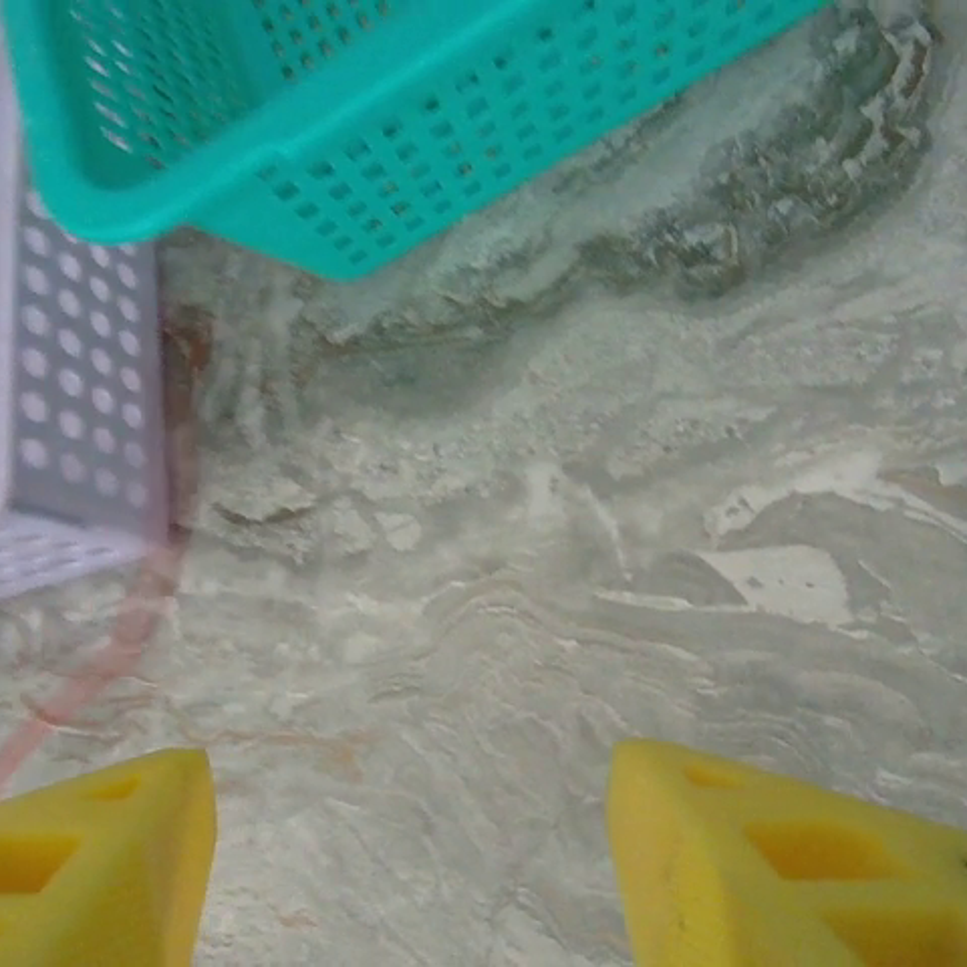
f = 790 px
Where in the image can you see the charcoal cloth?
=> I don't see the charcoal cloth anywhere in the frame.
